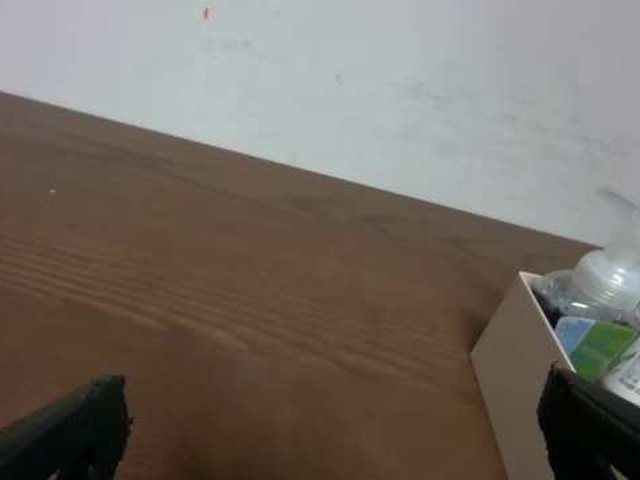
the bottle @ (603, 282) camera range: 27.5cm.
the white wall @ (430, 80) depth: 53.9cm.
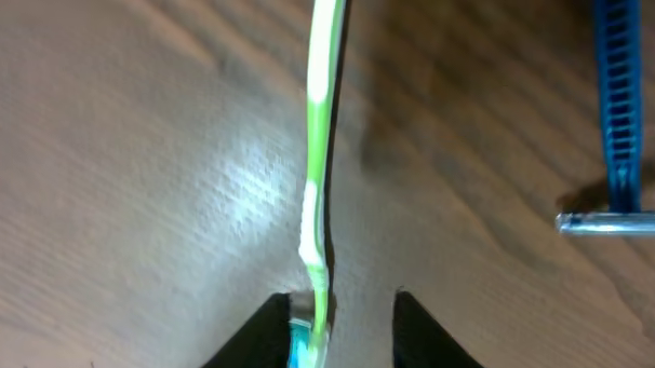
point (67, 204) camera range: 16.5cm.
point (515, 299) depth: 16.0cm.
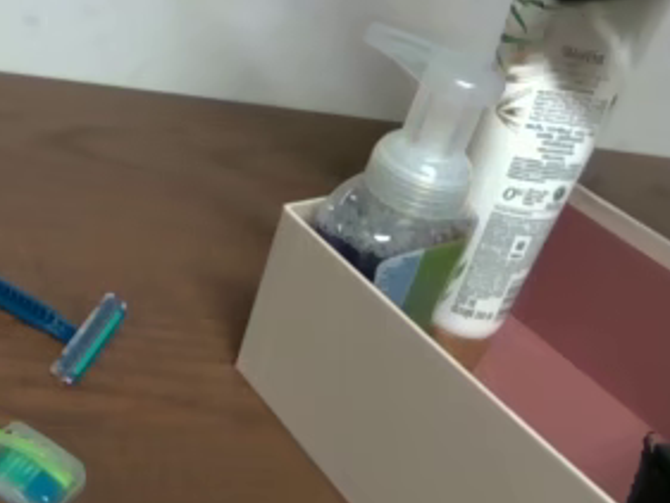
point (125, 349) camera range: 36.2cm.
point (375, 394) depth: 30.0cm.
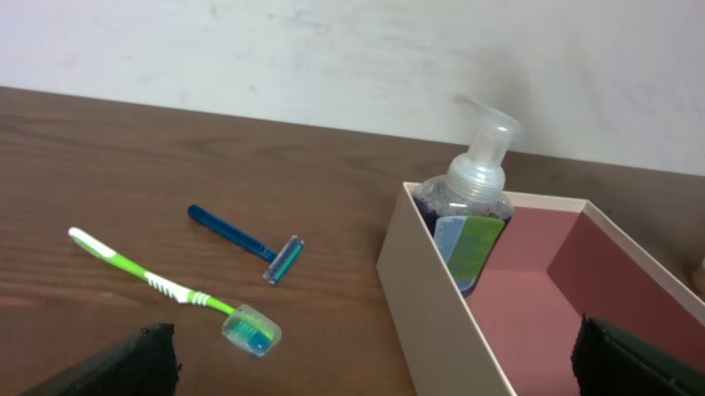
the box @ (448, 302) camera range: 25.6cm.
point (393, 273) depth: 34.6cm.
